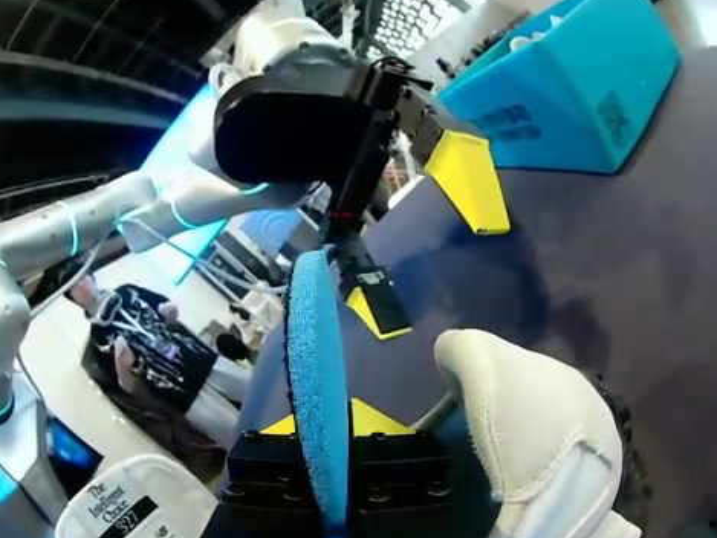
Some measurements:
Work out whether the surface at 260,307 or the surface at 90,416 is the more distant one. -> I'd go with the surface at 260,307.
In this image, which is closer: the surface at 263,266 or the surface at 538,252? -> The surface at 538,252, I think.
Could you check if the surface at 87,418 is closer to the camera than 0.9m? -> no
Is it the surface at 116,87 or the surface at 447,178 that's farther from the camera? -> I think the surface at 116,87.
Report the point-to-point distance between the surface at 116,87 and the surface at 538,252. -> I get 5.91m.
